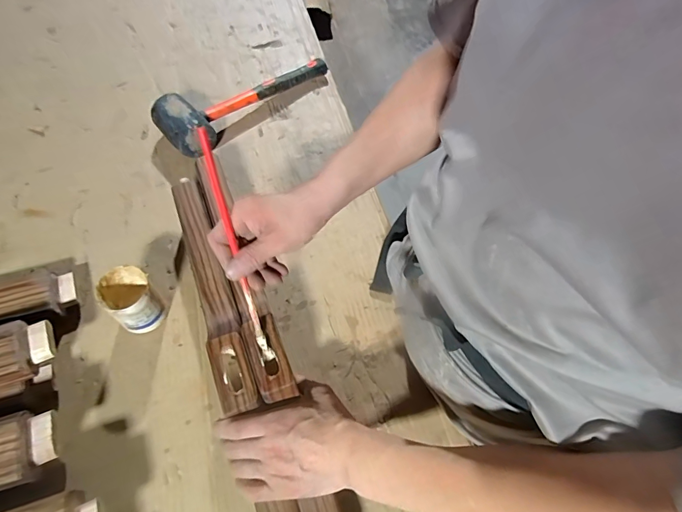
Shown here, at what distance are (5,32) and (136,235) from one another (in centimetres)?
67.7

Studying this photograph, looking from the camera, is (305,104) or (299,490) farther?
(305,104)

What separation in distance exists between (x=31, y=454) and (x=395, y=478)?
0.366m

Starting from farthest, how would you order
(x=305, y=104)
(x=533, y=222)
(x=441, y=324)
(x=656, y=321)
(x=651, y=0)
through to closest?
(x=305, y=104), (x=441, y=324), (x=533, y=222), (x=656, y=321), (x=651, y=0)

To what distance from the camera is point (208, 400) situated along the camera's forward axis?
0.496m

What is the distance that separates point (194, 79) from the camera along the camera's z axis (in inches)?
32.92

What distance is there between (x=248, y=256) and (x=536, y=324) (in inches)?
10.02

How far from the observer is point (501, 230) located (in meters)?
0.301

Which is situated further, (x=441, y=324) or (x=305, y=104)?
(x=305, y=104)

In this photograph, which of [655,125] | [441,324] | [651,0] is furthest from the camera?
[441,324]

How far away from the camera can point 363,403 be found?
1.655ft

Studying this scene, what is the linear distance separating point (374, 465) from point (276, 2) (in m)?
1.076

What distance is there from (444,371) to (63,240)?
58.8 cm

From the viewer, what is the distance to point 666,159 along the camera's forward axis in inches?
7.17

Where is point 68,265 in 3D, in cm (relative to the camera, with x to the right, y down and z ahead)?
(-40.6, 1.4, 59.6)

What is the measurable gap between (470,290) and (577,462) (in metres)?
0.143

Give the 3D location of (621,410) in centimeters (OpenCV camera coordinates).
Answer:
(20.4, 11.2, 29.0)

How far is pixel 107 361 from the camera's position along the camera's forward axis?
0.522 metres

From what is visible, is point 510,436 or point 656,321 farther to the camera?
point 510,436

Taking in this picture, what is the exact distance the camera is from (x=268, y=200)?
0.394m

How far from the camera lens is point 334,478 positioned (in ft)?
1.277

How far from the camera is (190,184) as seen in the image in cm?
58.7

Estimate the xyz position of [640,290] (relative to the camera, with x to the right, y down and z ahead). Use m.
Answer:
(0.160, 0.018, 0.214)
